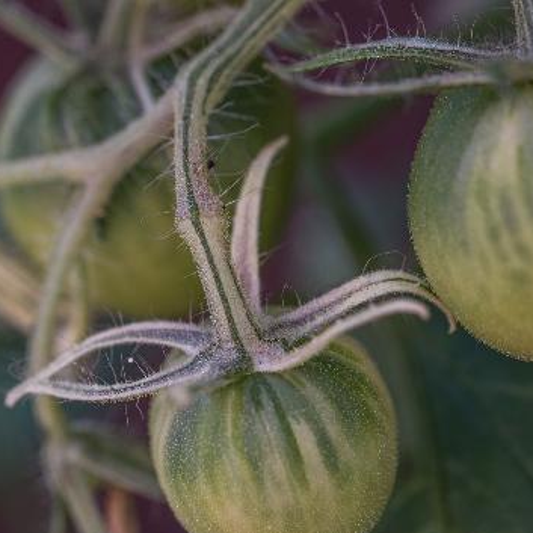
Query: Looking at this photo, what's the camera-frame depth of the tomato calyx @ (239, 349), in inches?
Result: That's 5.7 in.
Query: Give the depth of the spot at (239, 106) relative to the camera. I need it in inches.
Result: Estimated at 6.6 in.
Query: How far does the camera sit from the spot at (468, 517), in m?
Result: The spot at (468, 517) sits about 0.172 m away.
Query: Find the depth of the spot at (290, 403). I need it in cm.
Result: I'd say 14.4 cm.
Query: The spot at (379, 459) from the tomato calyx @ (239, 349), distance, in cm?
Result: Approximately 1.2 cm.
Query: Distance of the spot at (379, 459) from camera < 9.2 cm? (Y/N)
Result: N
